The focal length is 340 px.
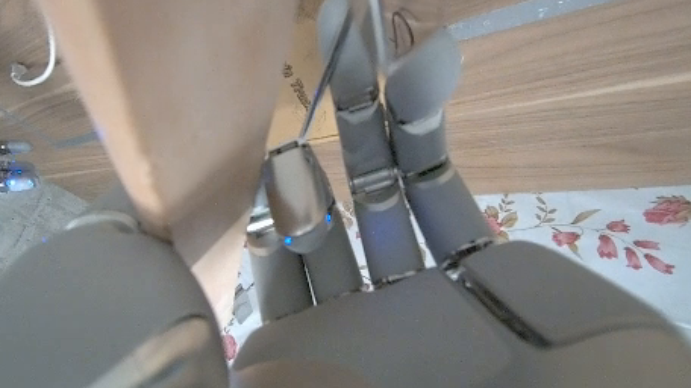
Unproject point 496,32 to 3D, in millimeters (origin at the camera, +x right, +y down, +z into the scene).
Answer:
(121, -122, 307)

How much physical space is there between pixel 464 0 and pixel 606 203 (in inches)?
12.58

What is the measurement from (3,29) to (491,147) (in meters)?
0.60

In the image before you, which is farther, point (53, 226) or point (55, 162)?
point (53, 226)

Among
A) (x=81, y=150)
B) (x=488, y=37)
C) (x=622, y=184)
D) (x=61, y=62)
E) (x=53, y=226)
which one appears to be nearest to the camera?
(x=488, y=37)

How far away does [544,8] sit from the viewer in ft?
0.94

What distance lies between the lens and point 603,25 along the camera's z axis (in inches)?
11.57

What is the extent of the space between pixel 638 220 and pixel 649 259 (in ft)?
0.15

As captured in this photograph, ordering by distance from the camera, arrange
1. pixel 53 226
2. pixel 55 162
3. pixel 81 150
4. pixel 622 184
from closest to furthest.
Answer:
1. pixel 622 184
2. pixel 81 150
3. pixel 55 162
4. pixel 53 226

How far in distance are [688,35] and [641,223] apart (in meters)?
0.21

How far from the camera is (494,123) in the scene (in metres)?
0.40

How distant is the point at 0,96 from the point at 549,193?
825 mm

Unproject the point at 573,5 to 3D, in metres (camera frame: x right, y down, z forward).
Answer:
(0.164, -0.127, 0.282)

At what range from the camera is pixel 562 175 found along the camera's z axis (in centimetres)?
45.6

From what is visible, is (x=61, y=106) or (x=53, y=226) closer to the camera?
(x=61, y=106)

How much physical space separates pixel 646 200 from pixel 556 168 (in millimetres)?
101

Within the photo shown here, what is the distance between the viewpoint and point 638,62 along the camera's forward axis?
1.044 ft

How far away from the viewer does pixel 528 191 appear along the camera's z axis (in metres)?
0.49

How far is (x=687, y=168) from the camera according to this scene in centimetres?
42.0

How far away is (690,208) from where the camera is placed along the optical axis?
0.43 m

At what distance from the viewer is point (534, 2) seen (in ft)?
0.93

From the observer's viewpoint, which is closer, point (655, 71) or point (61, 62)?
point (655, 71)

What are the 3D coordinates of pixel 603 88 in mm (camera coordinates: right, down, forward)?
(225, -85, 342)
